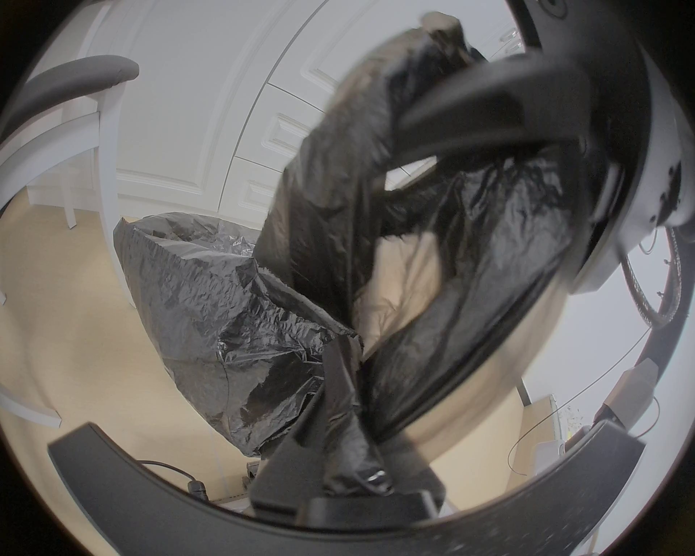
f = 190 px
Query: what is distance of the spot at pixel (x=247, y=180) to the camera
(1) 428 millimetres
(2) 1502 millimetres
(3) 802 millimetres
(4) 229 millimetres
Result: (1)
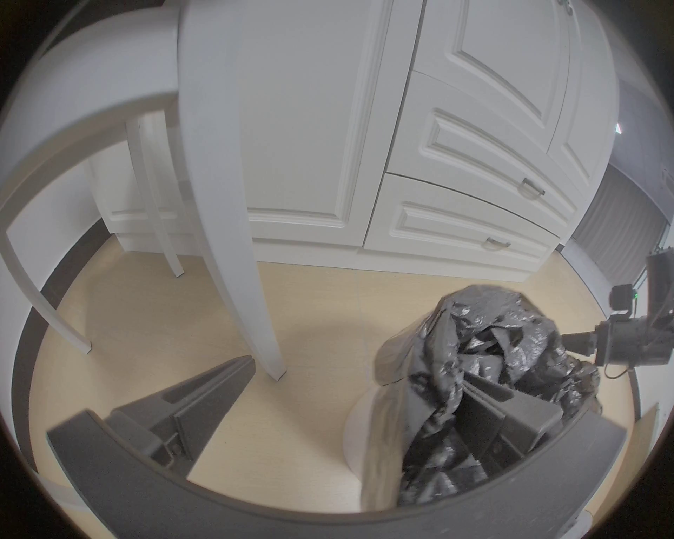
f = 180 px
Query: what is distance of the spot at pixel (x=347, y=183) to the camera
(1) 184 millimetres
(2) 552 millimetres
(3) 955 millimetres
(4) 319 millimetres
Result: (4)
